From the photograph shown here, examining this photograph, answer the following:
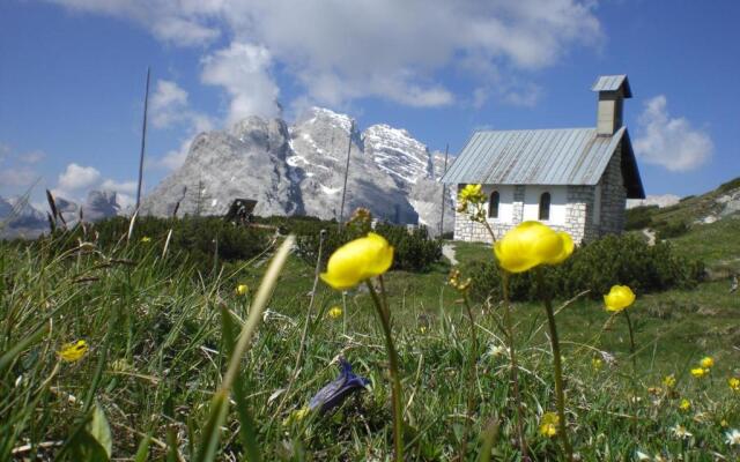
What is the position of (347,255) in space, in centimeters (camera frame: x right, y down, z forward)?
(-3, 4, 92)

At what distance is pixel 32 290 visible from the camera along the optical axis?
2043 mm

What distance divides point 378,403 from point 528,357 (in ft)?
3.49

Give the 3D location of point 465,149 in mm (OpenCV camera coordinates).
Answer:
(4580, -3914, 30938)

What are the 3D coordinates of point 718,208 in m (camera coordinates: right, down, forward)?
(15.78, -1.02, 29.17)

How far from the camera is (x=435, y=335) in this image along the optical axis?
10.7 feet

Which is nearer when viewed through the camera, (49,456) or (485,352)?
(49,456)

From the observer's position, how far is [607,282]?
46.6ft

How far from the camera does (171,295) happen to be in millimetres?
3314

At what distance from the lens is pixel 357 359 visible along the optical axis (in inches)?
105

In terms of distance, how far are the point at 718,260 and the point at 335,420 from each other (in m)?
18.0

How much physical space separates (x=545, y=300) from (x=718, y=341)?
33.1ft

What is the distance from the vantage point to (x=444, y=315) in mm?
3305

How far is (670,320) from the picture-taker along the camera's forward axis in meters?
11.5

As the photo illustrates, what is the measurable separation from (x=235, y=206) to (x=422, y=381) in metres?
18.6

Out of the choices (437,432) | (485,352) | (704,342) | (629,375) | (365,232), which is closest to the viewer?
(365,232)

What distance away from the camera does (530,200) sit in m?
28.6

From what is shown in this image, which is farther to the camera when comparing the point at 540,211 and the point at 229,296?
the point at 540,211

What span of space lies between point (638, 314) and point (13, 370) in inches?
452

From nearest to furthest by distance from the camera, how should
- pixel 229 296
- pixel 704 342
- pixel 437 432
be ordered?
pixel 437 432
pixel 229 296
pixel 704 342

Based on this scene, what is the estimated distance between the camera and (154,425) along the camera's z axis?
1664 millimetres

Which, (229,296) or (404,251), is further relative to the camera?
(404,251)

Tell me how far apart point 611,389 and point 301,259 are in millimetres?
15391
